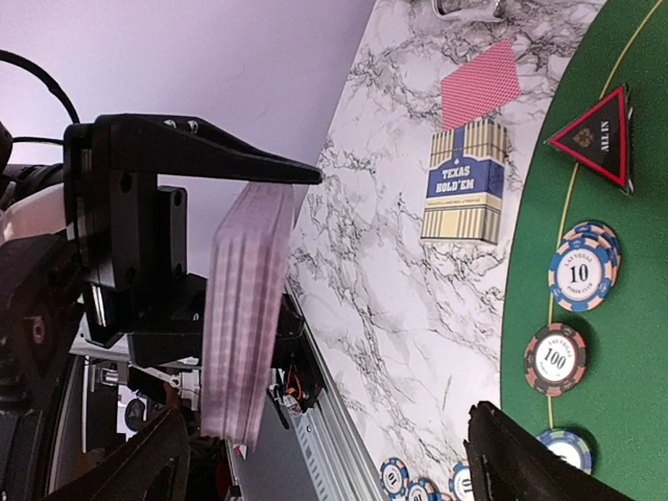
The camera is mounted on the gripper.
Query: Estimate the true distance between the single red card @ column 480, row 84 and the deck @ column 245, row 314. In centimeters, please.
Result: 28.6 cm
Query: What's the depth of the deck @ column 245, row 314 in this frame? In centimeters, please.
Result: 7.3 cm
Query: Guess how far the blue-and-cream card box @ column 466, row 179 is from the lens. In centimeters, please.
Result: 24.5 cm
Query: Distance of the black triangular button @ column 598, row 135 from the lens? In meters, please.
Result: 0.156 m
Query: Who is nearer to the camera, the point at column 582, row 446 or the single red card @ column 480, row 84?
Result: the point at column 582, row 446
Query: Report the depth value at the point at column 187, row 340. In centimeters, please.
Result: 14.5 cm
